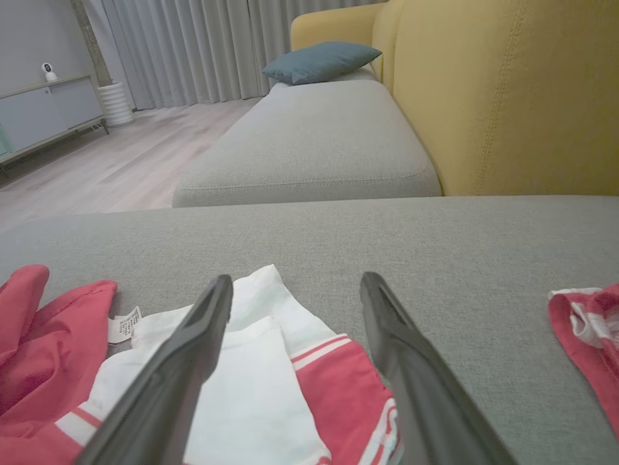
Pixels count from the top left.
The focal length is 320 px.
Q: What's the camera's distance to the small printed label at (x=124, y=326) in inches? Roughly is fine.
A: 10 inches.
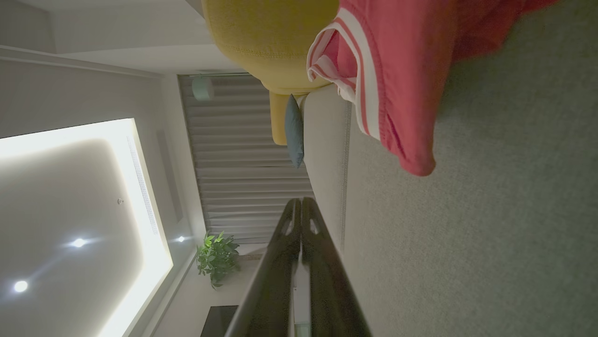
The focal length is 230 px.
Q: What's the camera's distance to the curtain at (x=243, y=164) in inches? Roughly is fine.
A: 155 inches.
